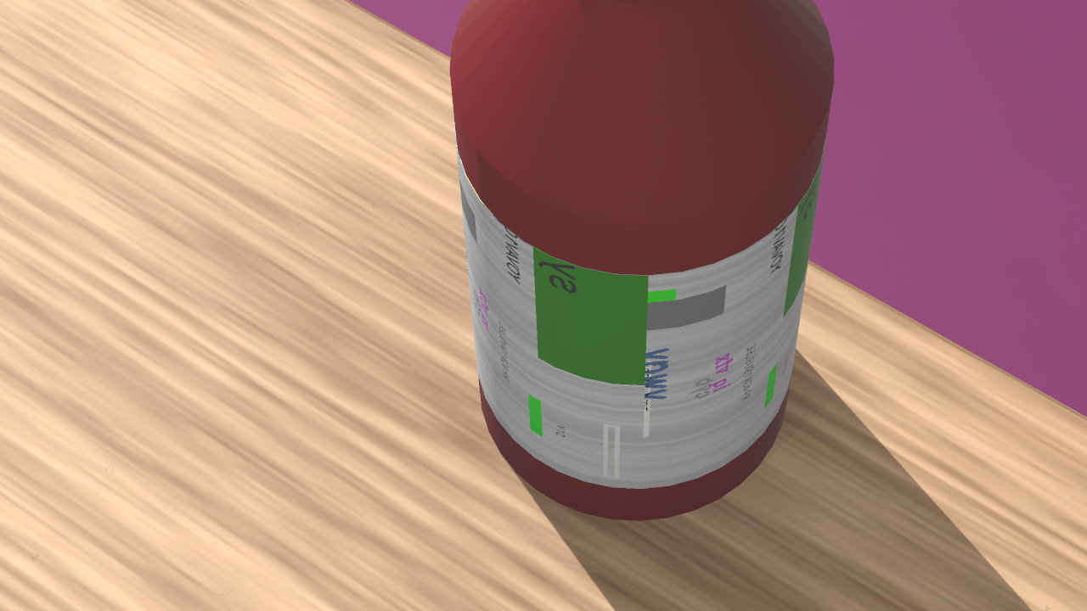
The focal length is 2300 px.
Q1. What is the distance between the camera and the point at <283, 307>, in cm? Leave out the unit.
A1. 50

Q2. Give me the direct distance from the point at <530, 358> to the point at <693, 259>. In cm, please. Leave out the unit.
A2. 5

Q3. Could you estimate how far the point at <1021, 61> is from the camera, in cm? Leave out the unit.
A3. 144

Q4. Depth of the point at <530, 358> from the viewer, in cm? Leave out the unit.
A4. 43

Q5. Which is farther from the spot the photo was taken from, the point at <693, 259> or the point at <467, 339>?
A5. point at <467, 339>

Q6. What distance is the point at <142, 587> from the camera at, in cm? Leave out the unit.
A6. 47

